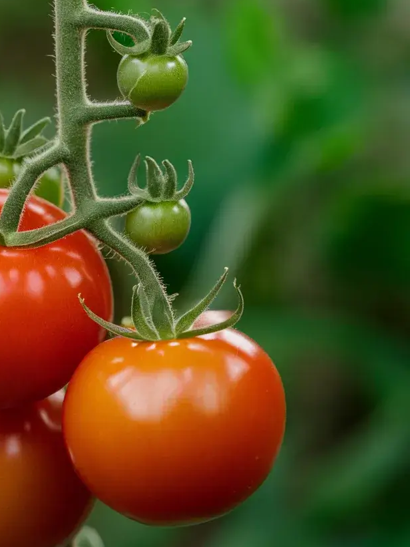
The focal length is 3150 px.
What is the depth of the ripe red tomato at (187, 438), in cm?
82.6
